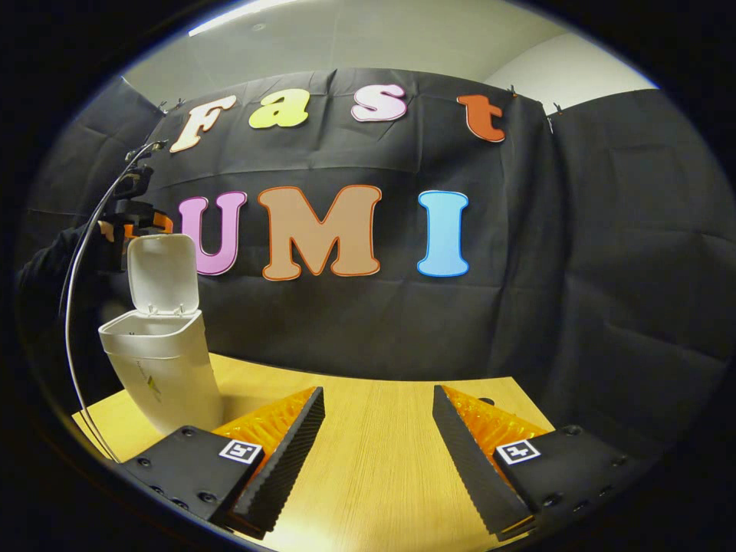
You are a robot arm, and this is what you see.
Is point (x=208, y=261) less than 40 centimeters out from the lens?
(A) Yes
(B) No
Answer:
(B) No
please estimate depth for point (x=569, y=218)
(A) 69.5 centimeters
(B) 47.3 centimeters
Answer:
(A) 69.5 centimeters
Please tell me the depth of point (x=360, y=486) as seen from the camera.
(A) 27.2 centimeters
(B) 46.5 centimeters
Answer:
(A) 27.2 centimeters
